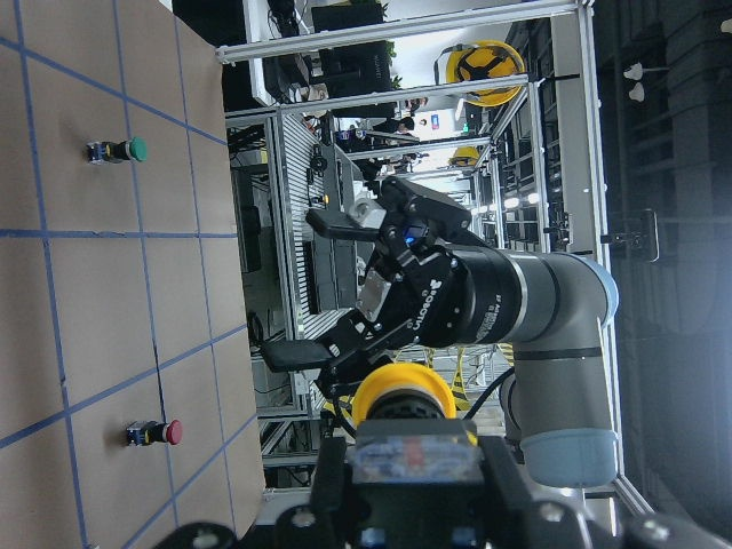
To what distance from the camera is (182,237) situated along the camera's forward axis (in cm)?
104.8

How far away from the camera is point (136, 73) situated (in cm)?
94.3

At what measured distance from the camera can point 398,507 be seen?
0.133 metres

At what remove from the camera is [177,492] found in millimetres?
910

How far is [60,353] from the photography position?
0.680 metres

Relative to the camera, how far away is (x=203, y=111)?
1.206 metres

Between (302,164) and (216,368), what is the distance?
1150 millimetres

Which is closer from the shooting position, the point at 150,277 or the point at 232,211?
the point at 150,277

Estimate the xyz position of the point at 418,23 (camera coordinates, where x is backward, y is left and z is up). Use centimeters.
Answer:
(-130.4, -10.3, 61.1)

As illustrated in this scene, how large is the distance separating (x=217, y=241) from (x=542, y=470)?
927 mm

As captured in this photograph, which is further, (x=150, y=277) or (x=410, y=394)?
(x=150, y=277)

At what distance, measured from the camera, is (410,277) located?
336 millimetres

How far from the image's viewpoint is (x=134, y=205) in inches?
35.11

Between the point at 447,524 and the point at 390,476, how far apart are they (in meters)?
0.019

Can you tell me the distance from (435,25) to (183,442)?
3.569 ft

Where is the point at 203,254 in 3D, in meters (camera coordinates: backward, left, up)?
(-1.127, 0.364, 0.040)

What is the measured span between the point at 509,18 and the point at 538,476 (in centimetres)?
116.5

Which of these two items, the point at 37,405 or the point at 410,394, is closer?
the point at 410,394

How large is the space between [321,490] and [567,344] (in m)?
0.357

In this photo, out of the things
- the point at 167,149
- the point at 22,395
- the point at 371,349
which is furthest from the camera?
the point at 167,149

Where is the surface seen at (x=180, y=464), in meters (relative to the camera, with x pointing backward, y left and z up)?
(-0.931, 0.341, -0.333)

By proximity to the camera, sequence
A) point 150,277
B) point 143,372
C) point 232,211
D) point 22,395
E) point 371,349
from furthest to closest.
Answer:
point 232,211, point 150,277, point 143,372, point 22,395, point 371,349

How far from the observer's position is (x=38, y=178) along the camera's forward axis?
0.681m
